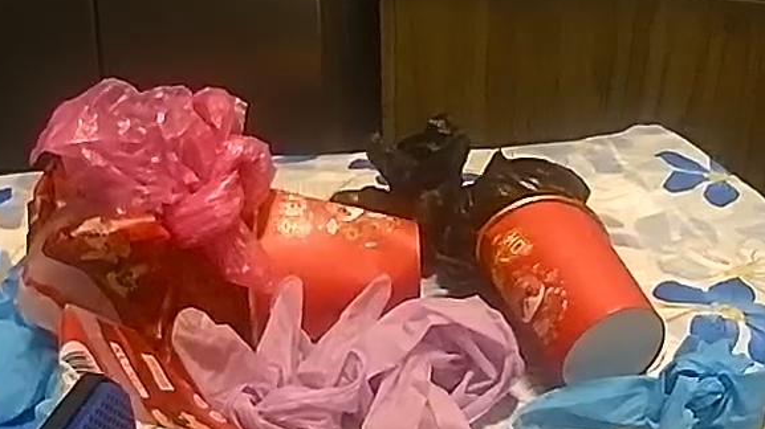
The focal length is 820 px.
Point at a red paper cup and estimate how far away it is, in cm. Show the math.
Location: (553, 269)
Endpoints: (513, 205), (621, 375)
Apparent size = sqrt((621 - 513)**2 + (375 - 205)**2) = 201 px
Actual size ~ 9.8 cm
Depth = focal length * actual size / apparent size = 820 * 9.8 / 201 = 40.0 cm
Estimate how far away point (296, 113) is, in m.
1.059
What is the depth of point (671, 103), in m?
1.064
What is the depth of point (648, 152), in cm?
69.8
